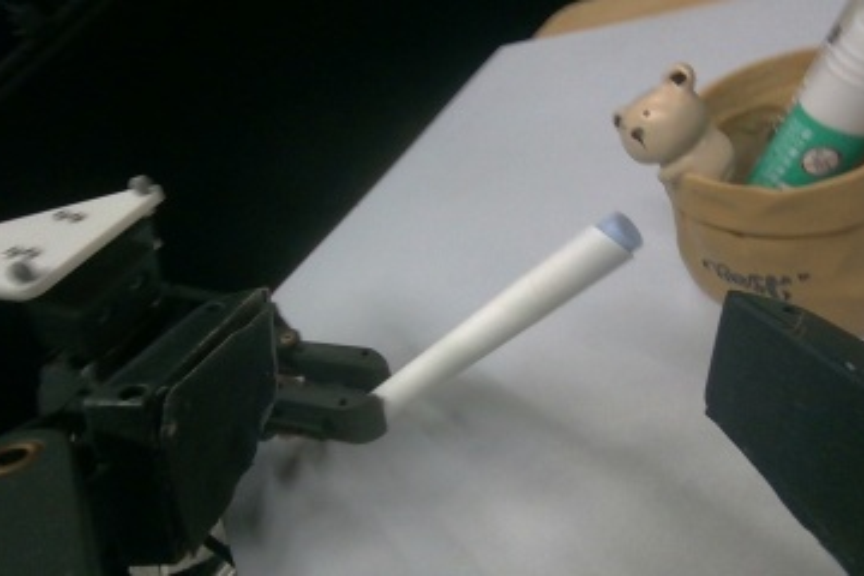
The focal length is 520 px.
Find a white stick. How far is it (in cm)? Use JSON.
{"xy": [606, 243], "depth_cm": 12.2}
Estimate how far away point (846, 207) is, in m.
0.143
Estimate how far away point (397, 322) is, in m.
0.360
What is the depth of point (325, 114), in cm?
105.1
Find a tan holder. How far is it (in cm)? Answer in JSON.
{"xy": [834, 246], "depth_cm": 15.5}
